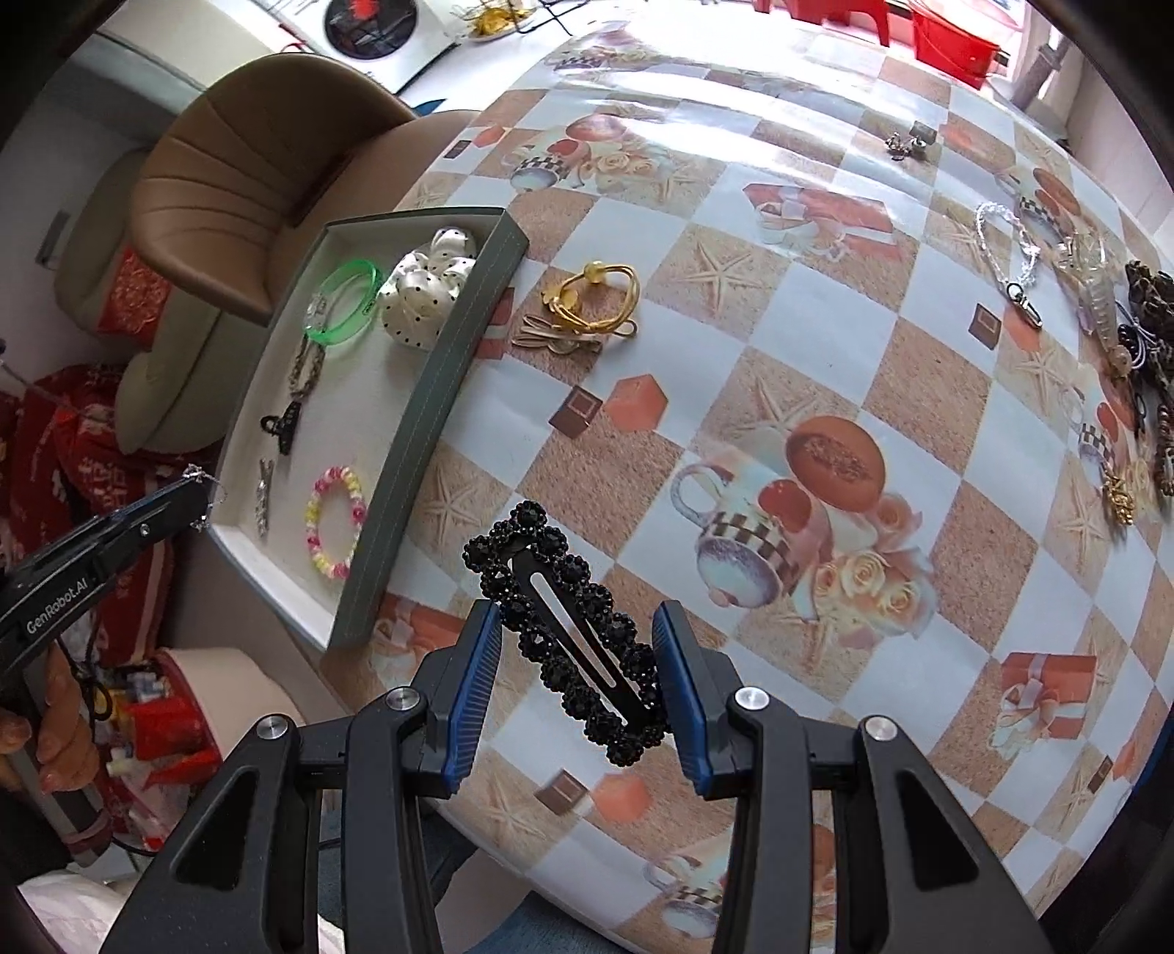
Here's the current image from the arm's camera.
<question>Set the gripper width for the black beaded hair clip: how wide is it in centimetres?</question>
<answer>2.5cm</answer>
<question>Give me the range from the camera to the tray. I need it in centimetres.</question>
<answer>27.8cm</answer>
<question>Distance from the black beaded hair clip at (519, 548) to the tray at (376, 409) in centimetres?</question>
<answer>21.0cm</answer>
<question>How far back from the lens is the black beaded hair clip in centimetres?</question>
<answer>12.1cm</answer>
